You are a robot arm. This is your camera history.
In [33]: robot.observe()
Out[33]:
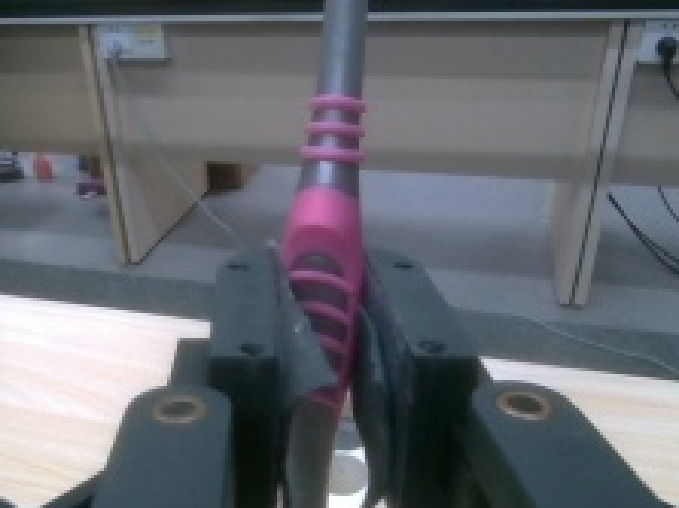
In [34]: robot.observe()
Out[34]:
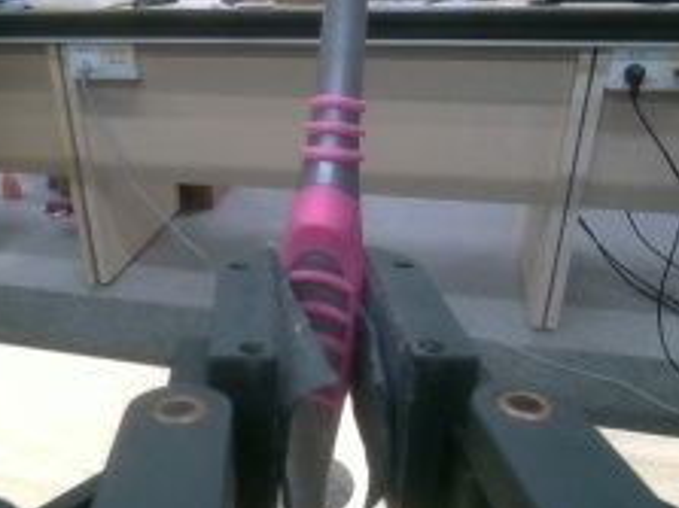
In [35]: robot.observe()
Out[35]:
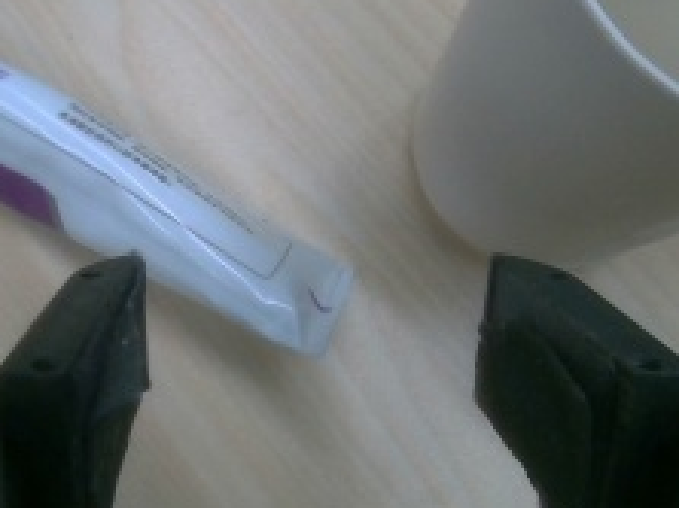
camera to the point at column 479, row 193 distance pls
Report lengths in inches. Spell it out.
six inches
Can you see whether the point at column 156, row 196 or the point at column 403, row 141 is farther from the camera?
the point at column 403, row 141
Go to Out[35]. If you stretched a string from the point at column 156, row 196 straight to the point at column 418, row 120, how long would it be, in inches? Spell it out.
three inches
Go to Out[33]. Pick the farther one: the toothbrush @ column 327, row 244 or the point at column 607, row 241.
the point at column 607, row 241
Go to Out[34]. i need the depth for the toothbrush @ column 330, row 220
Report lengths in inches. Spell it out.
four inches
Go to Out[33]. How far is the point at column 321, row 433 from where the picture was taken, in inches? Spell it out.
four inches
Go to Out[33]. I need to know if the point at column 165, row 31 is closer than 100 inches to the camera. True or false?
true
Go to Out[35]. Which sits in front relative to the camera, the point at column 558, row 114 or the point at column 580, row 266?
the point at column 558, row 114
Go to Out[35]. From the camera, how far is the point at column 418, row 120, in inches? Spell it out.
seven inches
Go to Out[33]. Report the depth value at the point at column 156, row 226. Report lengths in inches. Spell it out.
seventy-seven inches
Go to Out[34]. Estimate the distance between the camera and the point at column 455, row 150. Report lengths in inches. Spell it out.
sixty inches
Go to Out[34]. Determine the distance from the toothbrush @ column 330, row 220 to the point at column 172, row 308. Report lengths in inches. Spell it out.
sixty-six inches
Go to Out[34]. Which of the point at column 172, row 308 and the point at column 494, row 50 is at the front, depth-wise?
the point at column 494, row 50
